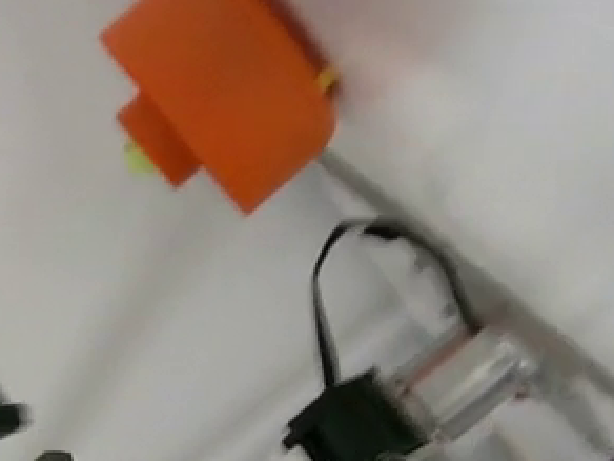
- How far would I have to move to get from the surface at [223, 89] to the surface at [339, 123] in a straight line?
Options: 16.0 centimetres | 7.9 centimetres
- 16.0 centimetres
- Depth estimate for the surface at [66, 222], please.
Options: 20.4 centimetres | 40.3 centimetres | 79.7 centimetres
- 79.7 centimetres
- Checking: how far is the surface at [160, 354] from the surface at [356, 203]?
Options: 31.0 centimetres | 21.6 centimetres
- 31.0 centimetres
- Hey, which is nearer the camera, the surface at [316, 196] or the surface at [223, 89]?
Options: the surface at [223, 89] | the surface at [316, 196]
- the surface at [223, 89]
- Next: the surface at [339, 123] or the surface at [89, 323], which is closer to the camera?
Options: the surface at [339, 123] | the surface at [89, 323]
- the surface at [339, 123]
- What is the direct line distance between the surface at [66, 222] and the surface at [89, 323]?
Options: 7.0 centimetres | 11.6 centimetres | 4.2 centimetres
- 11.6 centimetres
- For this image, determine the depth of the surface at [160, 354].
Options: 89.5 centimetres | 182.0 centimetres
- 89.5 centimetres
